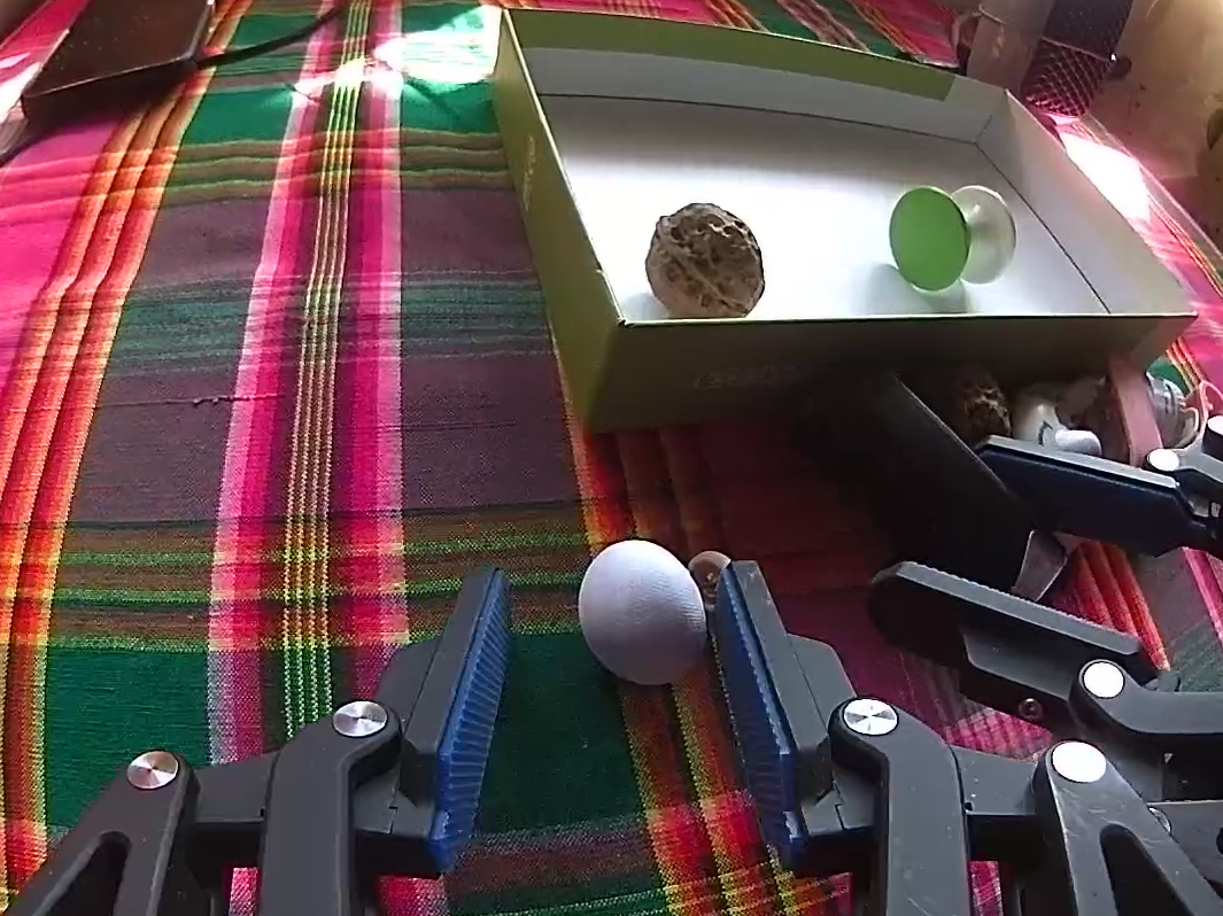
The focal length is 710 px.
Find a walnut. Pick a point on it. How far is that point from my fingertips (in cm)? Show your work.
Where the fingertips would meet: at (607, 587), depth ≈ 13.1 cm
Walnut: at (706, 261), depth ≈ 16.1 cm
Forward = object depth − fingertip depth = 16.1 − 13.1 = 3.0 cm
Right of the fingertips ≈ 2.3 cm
Down from the fingertips ≈ -6.8 cm
Distance = √(forward² + right² + down²) = √(3.0² + 2.3² + (-6.8)²) = 7.8 cm
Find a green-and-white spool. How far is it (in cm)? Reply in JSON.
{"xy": [947, 237], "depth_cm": 19.6}
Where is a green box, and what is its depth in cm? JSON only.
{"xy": [597, 289], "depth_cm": 13.4}
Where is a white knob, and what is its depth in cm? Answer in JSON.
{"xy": [642, 626], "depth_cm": 11.0}
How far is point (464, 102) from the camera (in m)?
0.227
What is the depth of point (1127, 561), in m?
0.166
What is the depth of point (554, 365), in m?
0.165
